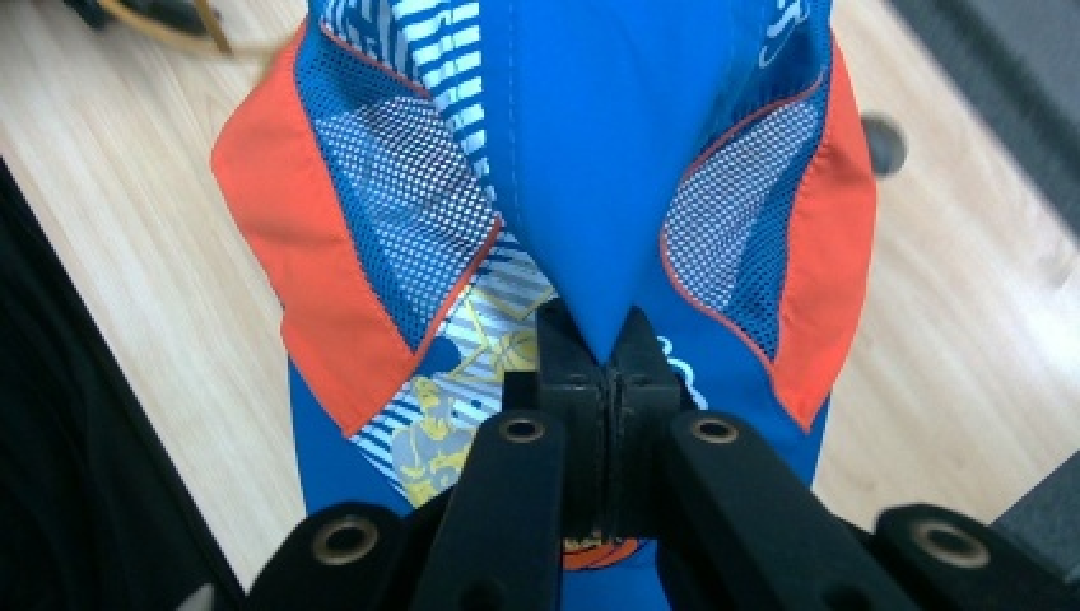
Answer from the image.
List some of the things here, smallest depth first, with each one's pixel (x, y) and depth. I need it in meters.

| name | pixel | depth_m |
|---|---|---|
| black cloth | [95, 512] | 0.352 |
| dark gray round object | [887, 148] | 0.403 |
| black cloth | [1015, 59] | 1.117 |

